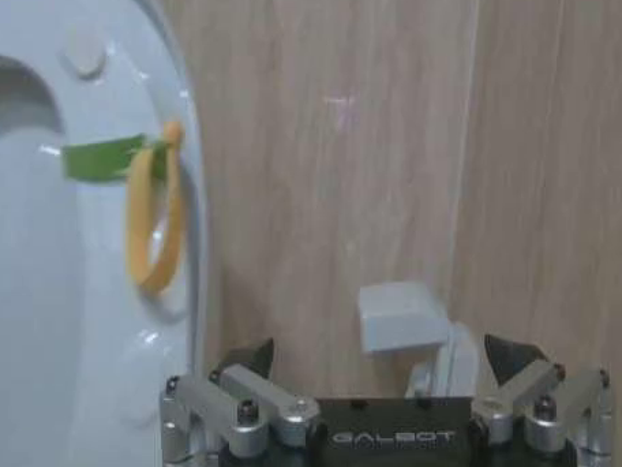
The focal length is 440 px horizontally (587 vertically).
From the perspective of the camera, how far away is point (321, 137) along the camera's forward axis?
2.191 feet

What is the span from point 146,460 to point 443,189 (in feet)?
1.626

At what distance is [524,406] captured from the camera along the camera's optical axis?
12.9 cm

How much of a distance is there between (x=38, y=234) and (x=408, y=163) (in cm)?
46.9

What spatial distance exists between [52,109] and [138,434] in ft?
0.763

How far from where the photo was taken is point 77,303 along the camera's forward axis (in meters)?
0.411

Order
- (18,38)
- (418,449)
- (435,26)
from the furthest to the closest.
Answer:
(435,26) > (18,38) > (418,449)

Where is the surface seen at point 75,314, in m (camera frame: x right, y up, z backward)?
(-0.203, -0.053, -0.411)

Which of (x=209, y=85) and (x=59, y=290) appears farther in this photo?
(x=209, y=85)

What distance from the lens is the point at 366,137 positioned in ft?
2.180

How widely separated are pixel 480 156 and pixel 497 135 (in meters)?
0.058

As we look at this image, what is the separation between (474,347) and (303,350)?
27.1cm

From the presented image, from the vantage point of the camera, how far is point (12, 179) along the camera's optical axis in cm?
42.1

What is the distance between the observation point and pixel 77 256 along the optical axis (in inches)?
16.22

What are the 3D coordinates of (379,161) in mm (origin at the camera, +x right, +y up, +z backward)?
(109, 83, -667)

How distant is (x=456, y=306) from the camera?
24.90 inches

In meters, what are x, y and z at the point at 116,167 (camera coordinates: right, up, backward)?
(-0.149, 0.039, -0.360)

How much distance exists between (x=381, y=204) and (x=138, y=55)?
0.390 m

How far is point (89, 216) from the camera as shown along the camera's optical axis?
36.4 cm

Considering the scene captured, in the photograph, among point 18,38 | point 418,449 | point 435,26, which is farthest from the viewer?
point 435,26

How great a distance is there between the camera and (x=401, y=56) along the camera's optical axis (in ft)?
2.123

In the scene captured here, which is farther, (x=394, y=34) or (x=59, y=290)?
(x=394, y=34)

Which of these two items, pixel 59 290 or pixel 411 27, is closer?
pixel 59 290
